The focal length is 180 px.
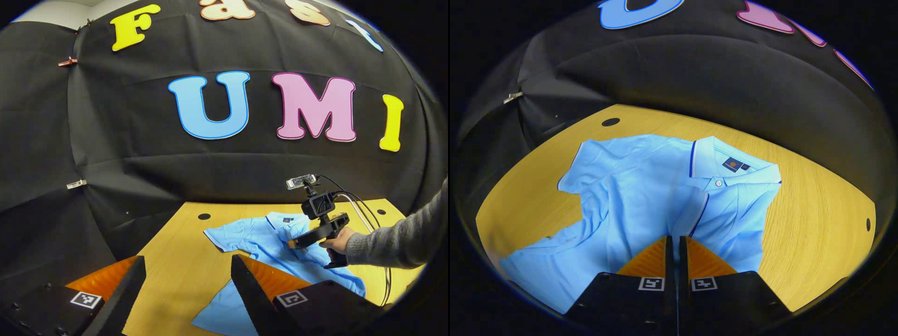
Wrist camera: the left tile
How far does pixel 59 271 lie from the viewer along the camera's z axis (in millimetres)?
353

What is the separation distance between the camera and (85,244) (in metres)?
0.530

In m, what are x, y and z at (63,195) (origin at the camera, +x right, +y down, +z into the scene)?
(-0.628, 0.118, 0.478)

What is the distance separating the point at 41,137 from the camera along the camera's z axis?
1.267 ft

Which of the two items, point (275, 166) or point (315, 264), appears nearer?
point (315, 264)

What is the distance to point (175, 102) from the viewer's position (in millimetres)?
604

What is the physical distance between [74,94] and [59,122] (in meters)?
0.168

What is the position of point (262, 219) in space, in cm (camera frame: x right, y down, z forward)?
(15.6, 22.1, 64.7)

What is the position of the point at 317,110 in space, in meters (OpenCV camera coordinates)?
(0.362, -0.245, 0.574)

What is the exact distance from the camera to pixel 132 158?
68.8 centimetres

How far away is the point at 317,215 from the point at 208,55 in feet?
2.185

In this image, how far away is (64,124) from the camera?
1.617 feet

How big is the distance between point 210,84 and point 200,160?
339 millimetres

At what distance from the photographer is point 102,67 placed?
523 mm

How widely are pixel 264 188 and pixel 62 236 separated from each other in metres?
0.883

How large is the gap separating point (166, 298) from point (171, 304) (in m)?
0.025

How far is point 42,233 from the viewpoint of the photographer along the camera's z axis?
1.127 feet

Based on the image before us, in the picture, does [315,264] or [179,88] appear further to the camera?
[179,88]

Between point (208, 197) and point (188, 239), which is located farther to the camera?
point (208, 197)

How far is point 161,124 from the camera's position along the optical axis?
636mm

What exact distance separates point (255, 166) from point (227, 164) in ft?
0.362
